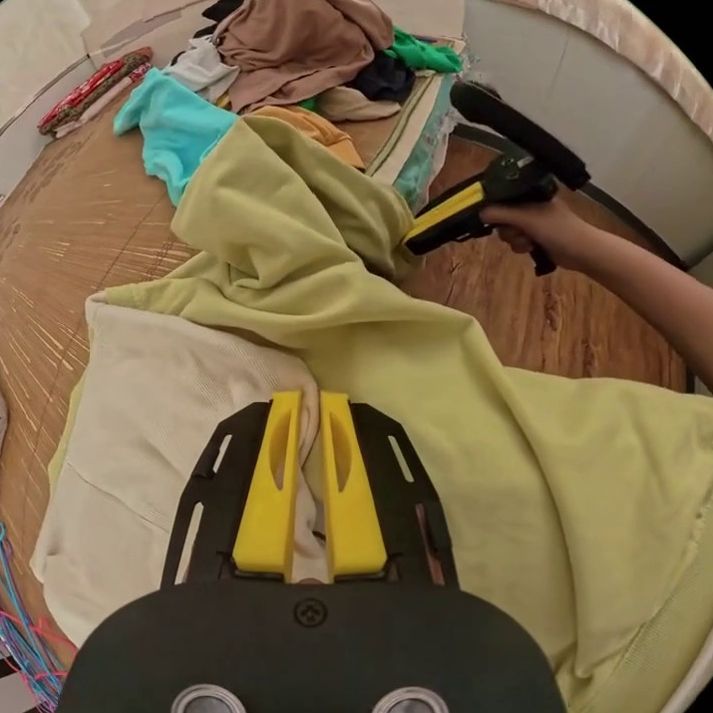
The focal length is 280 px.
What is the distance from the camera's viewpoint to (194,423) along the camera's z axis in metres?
0.167

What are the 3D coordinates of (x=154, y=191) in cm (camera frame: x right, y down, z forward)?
(-29.8, -27.0, 32.6)

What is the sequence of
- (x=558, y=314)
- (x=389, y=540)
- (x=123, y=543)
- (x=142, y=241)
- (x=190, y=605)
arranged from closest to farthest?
(x=190, y=605) < (x=389, y=540) < (x=123, y=543) < (x=142, y=241) < (x=558, y=314)

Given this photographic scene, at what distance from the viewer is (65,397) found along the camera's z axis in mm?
218

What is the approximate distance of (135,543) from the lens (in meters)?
0.145

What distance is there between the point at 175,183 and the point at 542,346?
106.2 cm

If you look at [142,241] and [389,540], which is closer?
[389,540]

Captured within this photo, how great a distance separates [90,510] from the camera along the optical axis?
14.4 cm

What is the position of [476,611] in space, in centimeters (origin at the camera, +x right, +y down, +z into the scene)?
(2.8, 5.2, 4.1)

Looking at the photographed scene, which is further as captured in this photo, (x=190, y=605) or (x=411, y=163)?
(x=411, y=163)

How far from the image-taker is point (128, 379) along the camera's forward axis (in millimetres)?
178

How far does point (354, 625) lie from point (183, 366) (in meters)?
0.193

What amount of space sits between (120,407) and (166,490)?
79mm

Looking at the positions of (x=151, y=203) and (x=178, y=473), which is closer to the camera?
(x=178, y=473)

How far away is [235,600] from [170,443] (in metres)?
0.166

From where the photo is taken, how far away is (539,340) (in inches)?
34.65

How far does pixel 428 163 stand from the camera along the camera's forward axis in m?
0.404

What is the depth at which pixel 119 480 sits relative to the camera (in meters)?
0.159

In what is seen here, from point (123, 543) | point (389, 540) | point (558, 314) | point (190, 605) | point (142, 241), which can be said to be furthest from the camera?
point (558, 314)

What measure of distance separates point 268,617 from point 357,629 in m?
0.018

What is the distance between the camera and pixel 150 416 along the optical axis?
0.554 feet

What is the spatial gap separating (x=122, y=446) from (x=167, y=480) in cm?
5.3

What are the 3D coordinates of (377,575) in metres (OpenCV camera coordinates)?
(0.007, 0.053, 0.056)
